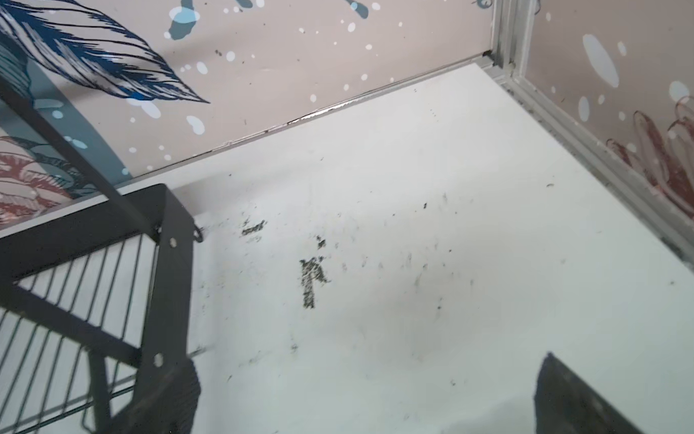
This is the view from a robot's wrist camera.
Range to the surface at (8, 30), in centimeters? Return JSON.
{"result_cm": 36.0}
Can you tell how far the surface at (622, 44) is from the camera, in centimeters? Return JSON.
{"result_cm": 30.8}
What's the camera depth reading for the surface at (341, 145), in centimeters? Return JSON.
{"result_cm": 41.5}
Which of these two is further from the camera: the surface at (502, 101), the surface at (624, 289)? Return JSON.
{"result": "surface at (502, 101)"}
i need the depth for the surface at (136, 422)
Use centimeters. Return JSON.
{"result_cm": 7.8}
